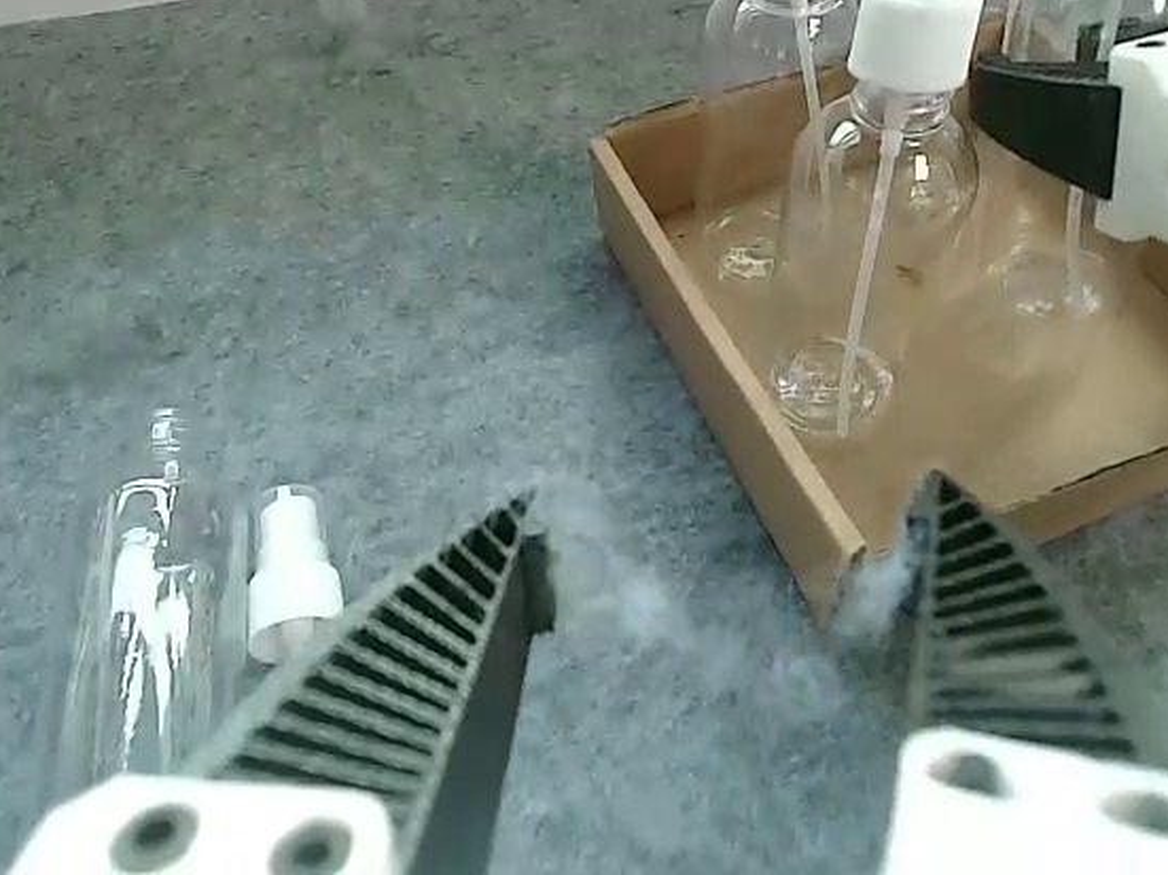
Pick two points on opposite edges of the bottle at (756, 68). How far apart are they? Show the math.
Real span ~ 3.3 cm
Edge pixels: (702, 57), (818, 82)
Apparent span = sqrt((818 - 702)**2 + (82 - 57)**2) = 119 px
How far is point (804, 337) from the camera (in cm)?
24.9
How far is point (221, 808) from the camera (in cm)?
7.5
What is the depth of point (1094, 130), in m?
0.20
